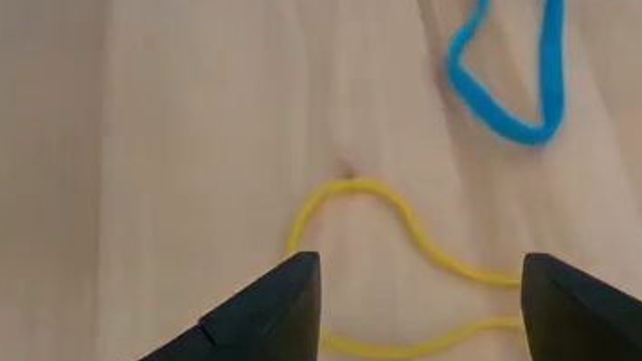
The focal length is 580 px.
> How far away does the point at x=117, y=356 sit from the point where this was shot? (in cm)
Roughly 14.3 centimetres.
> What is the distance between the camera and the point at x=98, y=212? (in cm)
That's 15.8 centimetres.
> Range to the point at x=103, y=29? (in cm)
About 18.2 centimetres.
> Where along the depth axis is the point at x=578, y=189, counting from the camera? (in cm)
15.6 centimetres.
